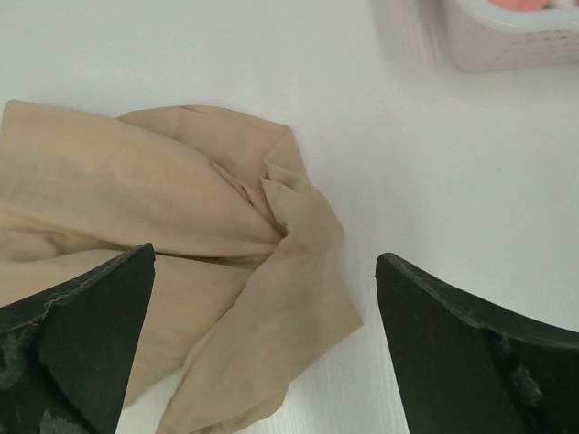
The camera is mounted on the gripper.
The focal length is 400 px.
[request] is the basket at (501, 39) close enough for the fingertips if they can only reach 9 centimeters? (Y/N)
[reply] N
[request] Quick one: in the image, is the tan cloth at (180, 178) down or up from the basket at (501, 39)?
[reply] Down
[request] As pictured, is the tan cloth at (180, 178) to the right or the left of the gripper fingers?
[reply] Left
